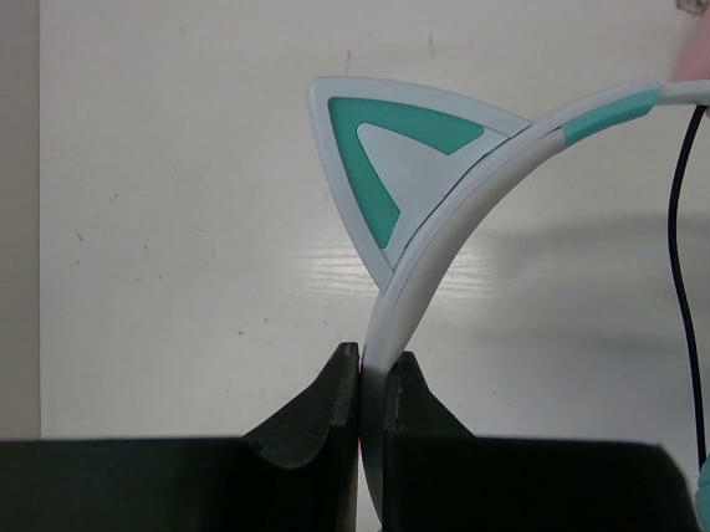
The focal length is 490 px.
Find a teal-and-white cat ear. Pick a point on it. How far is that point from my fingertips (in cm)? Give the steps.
Where the fingertips would meet: pixel (378, 357), depth ≈ 14.9 cm
Teal-and-white cat ear: pixel (399, 143), depth ≈ 11.7 cm
Forward = object depth − fingertip depth = 11.7 − 14.9 = -3.2 cm
Right of the fingertips ≈ 0.6 cm
Down from the fingertips ≈ -5.5 cm
Total distance = √(forward² + right² + down²) = √((-3.2)² + 0.6² + (-5.5)²) = 6.4 cm
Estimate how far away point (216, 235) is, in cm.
40.2
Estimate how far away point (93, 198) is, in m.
0.432
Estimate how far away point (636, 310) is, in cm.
32.3
